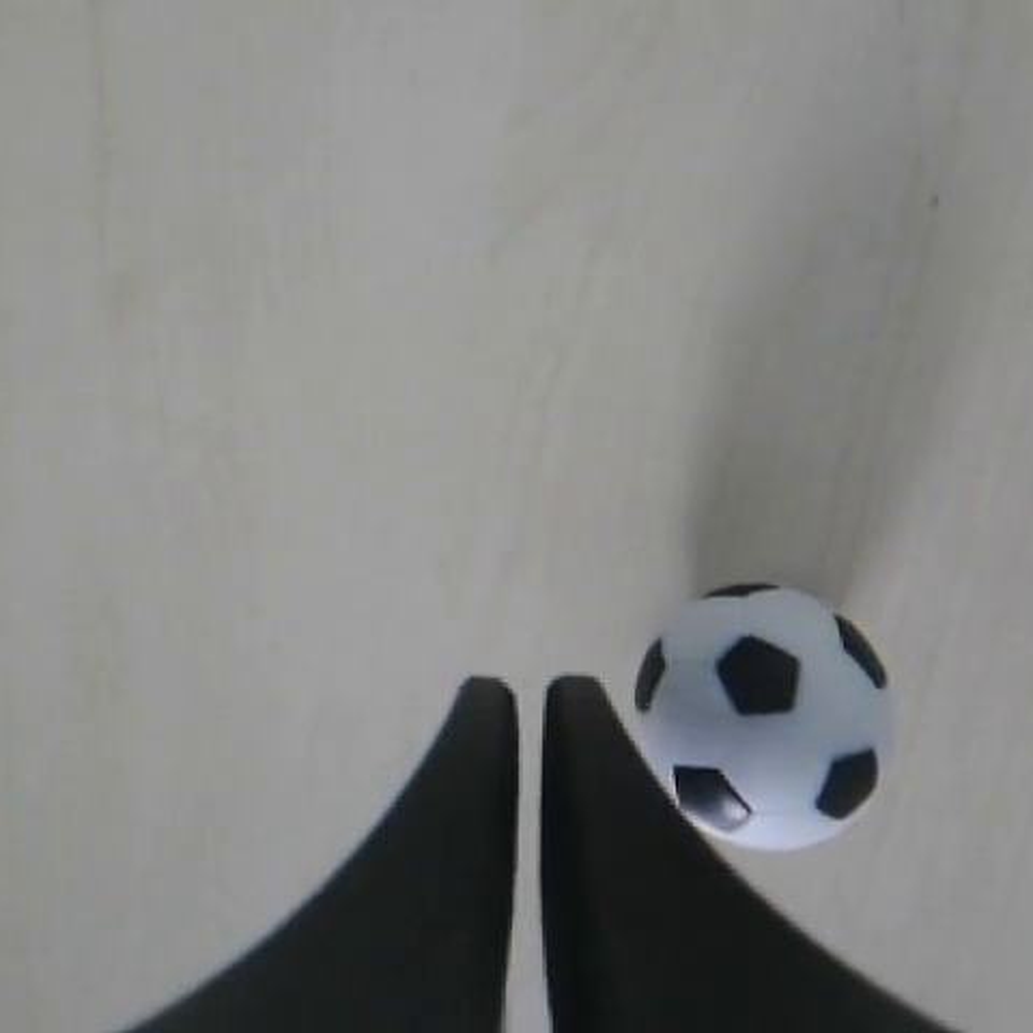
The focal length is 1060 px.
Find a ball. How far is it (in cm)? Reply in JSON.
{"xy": [765, 704], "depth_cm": 13.6}
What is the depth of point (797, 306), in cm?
15.5
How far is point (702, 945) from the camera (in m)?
0.068
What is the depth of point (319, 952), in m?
0.067
